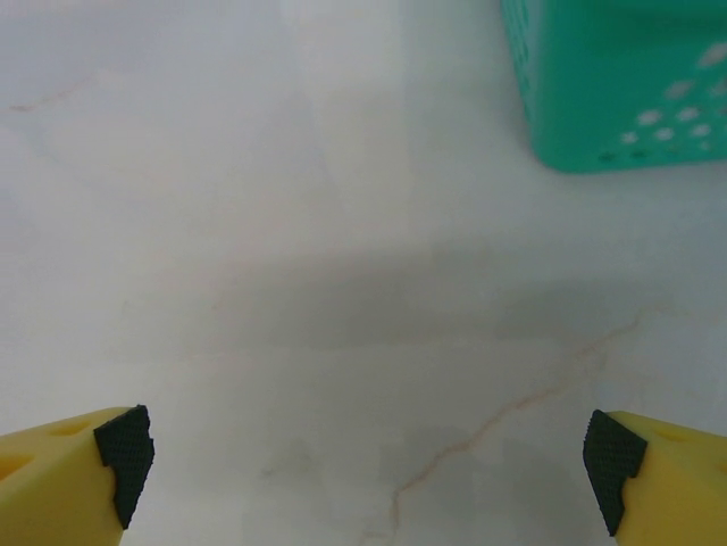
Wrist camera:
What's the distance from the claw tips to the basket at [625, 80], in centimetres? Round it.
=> 12
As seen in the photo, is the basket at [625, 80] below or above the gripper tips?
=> above
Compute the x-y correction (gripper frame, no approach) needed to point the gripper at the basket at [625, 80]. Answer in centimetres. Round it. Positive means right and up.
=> 7, 6
